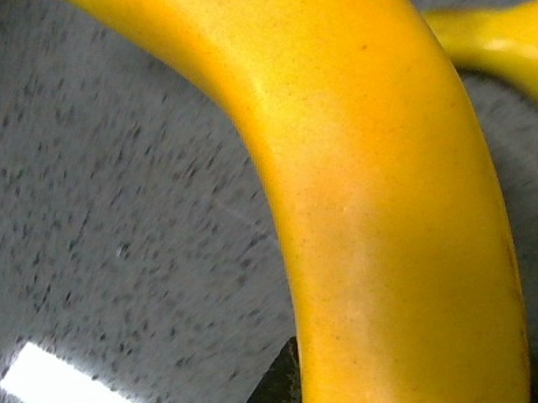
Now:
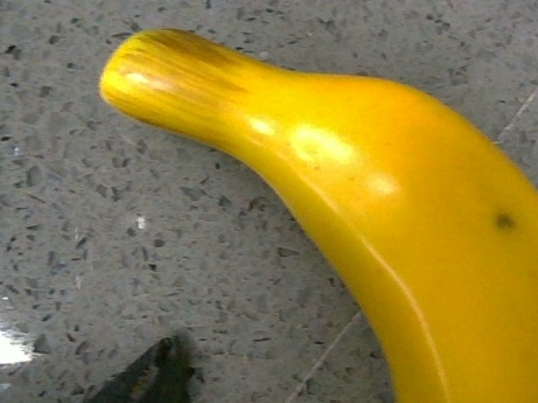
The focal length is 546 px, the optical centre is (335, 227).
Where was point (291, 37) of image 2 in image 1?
[489, 3]
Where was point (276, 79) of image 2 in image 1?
[504, 7]
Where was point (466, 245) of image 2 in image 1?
out of view
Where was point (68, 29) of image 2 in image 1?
hidden
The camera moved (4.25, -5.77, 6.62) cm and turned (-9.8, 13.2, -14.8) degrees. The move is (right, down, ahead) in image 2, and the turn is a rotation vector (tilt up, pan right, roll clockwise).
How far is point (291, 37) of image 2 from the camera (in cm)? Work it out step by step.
Same point in image 1: (489, 3)
Lens distortion: small
Without the rotation = (489, 3) rotated by (9.8, -13.2, 14.8) degrees = (433, -66)
Parallax in x = 433 - 291 = 142 px
Pixels from centre = 433 - 335 = 98 px
Depth = (focal length * move right - pixels from centre * move ahead) / parallax = (546 * 4.25 - 98 * 6.62) / 142 = (2320.5 - 648.76) / 142 = 1671.74 / 142 = 11.8 cm
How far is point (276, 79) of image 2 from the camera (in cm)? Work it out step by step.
Same point in image 1: (504, 7)
Lens distortion: small
Without the rotation = (504, 7) rotated by (9.8, -13.2, 14.8) degrees = (445, -56)
Parallax in x = 445 - 276 = 169 px
Pixels from centre = 445 - 335 = 110 px
Depth = (focal length * move right - pixels from centre * move ahead) / parallax = (546 * 4.25 - 110 * 6.62) / 169 = (2320.5 - 728.2) / 169 = 1592.3 / 169 = 9.4 cm
